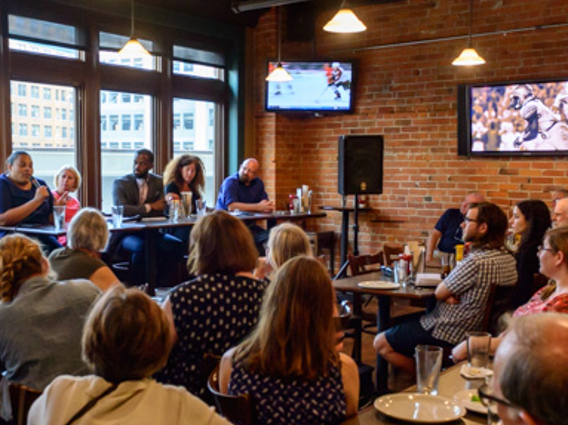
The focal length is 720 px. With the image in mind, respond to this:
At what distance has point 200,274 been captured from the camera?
292 cm

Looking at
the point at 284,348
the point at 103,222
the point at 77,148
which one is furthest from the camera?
the point at 77,148

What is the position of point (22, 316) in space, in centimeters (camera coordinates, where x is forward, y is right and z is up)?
(248, -92, -37)

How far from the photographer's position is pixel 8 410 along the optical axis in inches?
91.2

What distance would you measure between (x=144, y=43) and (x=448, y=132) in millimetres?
3390

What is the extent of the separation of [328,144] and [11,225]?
4.13 m

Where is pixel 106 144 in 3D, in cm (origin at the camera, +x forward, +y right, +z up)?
(750, -187, 71)

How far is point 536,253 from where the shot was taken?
183 inches

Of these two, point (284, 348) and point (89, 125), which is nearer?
point (284, 348)

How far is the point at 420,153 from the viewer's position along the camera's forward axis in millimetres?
7999

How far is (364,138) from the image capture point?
24.6ft

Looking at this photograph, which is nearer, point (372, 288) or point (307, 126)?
point (372, 288)

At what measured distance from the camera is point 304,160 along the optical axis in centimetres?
880

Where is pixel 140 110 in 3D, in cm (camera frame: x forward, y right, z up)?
(783, -157, 111)

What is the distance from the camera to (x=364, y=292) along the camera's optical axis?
457 centimetres

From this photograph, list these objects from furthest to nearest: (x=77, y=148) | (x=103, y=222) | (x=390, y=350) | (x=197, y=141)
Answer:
(x=197, y=141), (x=77, y=148), (x=390, y=350), (x=103, y=222)

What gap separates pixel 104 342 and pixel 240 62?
24.0 ft

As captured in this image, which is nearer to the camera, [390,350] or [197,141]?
[390,350]

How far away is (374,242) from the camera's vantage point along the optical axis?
8346 mm

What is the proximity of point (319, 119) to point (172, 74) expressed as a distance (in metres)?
1.81

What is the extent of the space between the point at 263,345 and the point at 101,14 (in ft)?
19.2

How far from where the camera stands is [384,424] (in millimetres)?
2097

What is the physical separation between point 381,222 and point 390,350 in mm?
4028
